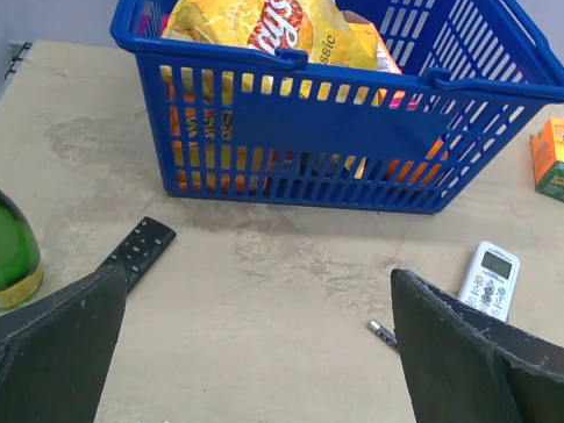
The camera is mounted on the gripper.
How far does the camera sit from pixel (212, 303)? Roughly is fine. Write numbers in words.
Seventeen inches.
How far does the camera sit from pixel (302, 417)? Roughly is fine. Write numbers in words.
Fifteen inches.
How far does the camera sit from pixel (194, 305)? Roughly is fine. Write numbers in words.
Seventeen inches.
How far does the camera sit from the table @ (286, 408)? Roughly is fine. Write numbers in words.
Fifteen inches.
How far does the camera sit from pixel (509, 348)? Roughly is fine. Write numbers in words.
Three inches.
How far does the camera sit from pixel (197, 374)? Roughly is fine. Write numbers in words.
Fifteen inches.
